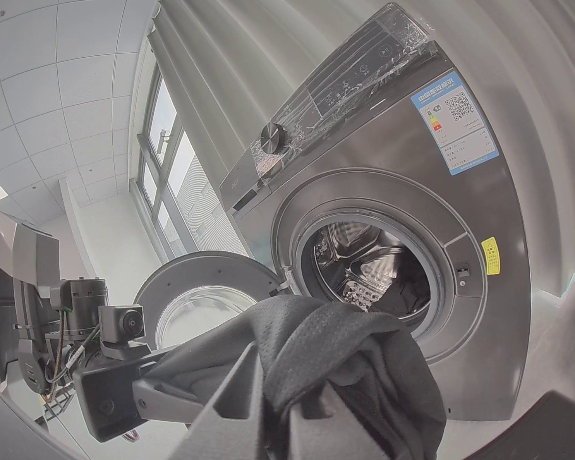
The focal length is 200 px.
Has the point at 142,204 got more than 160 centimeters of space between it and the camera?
Yes
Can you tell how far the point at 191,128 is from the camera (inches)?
47.3
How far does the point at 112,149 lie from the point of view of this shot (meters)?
2.282
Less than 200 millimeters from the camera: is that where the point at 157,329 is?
No
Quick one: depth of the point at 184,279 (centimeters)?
43.2
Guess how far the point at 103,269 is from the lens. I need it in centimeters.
264.2
